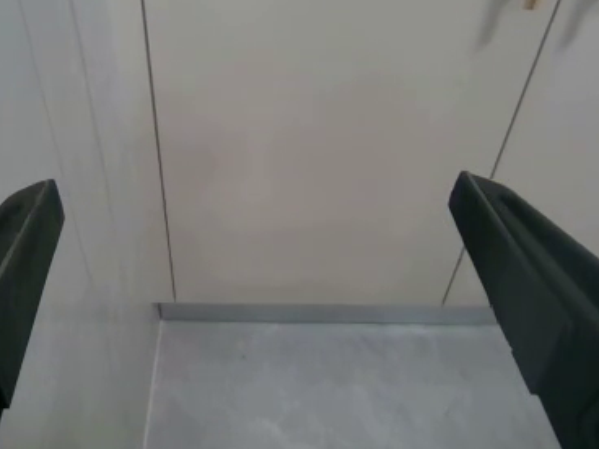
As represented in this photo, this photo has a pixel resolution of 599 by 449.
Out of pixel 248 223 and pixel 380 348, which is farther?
pixel 380 348

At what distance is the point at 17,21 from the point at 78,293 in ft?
0.74

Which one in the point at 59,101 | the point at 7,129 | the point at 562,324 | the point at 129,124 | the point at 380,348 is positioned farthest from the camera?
the point at 380,348

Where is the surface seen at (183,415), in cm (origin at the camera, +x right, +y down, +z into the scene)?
(-17.2, 28.0, 76.0)

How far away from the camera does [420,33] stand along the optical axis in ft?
1.78

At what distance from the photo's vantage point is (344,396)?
32.34 inches

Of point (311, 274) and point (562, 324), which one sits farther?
point (311, 274)

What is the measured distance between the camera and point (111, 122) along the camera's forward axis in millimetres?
489

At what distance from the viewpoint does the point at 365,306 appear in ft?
2.71

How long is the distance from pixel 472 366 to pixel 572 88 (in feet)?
1.54

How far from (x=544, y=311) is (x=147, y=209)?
60.0 cm

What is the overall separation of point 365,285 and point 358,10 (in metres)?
0.41

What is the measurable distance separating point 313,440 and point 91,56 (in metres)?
0.59

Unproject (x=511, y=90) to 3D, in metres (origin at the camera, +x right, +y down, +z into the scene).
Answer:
(0.224, -0.145, 0.601)

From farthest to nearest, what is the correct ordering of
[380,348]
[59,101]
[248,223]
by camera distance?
1. [380,348]
2. [248,223]
3. [59,101]

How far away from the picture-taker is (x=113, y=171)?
50.5 cm

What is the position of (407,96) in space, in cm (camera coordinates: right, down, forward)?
(11.4, -13.9, 59.1)

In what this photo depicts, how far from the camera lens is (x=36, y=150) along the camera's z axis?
0.31 metres

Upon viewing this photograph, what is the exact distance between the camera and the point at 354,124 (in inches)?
23.85

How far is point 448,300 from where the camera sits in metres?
0.84

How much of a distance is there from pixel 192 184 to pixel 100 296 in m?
0.20

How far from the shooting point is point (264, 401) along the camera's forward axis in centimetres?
79.7

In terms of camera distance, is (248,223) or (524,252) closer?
(524,252)
